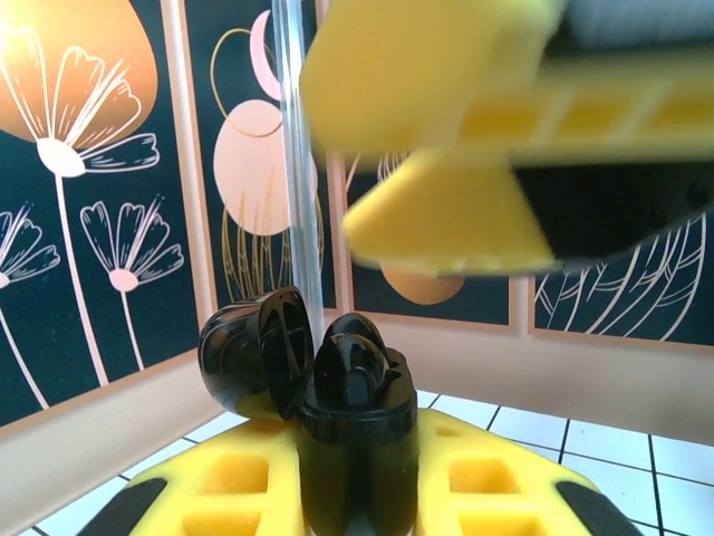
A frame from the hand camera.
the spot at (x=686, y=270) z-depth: 60.9 cm.
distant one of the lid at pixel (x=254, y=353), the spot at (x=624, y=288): The spot at (x=624, y=288).
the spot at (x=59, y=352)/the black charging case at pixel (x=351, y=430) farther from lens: The spot at (x=59, y=352).
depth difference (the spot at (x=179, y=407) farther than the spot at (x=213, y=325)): 60.9 cm.
